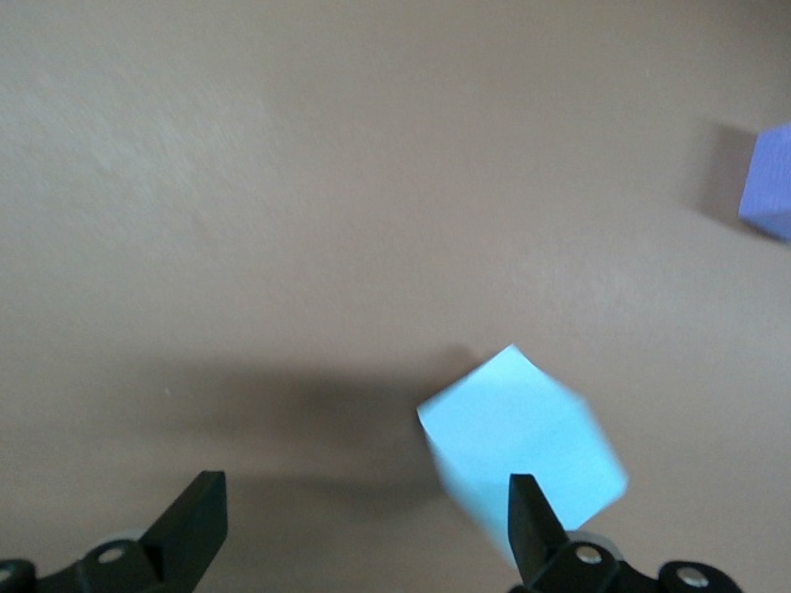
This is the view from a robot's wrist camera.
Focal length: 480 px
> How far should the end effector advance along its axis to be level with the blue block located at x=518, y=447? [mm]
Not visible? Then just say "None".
60 mm
